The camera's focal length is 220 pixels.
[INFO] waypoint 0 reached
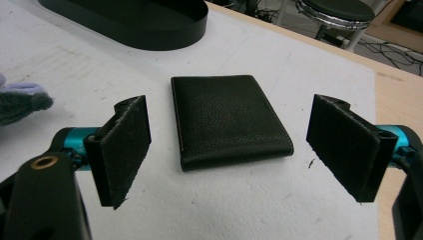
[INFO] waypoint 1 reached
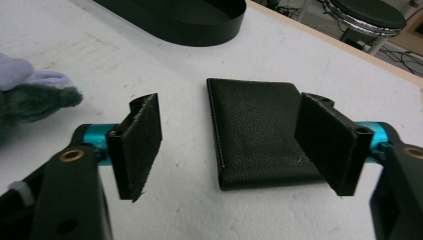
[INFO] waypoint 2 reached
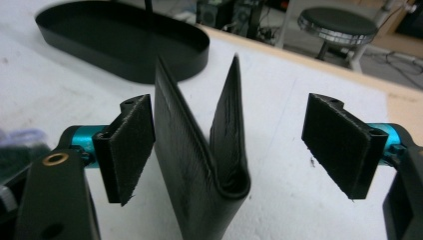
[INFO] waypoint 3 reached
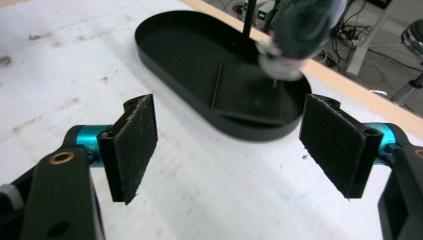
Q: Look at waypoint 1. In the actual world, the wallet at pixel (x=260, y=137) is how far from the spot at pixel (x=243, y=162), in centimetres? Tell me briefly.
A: Estimated: 2.8 centimeters.
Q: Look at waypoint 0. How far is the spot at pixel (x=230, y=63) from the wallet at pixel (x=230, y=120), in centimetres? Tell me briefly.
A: roughly 11.6 centimeters
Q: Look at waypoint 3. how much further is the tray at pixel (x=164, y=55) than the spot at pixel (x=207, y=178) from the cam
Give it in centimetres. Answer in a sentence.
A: The tray at pixel (x=164, y=55) is farther by 12.4 centimeters.
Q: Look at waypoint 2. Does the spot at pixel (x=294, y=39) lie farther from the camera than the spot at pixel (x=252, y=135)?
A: Yes
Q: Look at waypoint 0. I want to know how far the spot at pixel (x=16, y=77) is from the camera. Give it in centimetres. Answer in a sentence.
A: Its depth is about 22.1 centimeters.
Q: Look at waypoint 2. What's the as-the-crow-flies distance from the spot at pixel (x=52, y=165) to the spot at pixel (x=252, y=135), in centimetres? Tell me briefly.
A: About 19.2 centimeters.
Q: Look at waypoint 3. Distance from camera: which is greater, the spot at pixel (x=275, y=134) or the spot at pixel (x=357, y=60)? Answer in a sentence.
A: The farther one is the spot at pixel (x=357, y=60).
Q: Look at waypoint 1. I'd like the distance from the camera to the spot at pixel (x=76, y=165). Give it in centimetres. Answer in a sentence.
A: Its depth is about 6.4 centimeters.
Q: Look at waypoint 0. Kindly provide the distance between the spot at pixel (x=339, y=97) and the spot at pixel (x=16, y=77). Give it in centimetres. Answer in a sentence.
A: That's roughly 36.1 centimeters.
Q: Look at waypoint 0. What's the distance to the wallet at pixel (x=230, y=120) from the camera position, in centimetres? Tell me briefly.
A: 20.0 centimeters from the camera.
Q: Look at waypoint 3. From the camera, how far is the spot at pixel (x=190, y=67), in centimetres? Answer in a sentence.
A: I'd estimate 33.7 centimeters.
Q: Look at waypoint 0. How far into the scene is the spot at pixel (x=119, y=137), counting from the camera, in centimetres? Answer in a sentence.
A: The camera is 7.7 centimeters from the spot at pixel (x=119, y=137).
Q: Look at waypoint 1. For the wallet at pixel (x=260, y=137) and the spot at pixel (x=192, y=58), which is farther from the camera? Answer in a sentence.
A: The spot at pixel (x=192, y=58) sits farther back.
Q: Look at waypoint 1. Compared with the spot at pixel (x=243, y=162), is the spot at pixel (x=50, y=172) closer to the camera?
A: Yes
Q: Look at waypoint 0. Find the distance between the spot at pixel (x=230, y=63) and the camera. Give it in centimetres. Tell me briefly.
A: Around 28.7 centimeters.
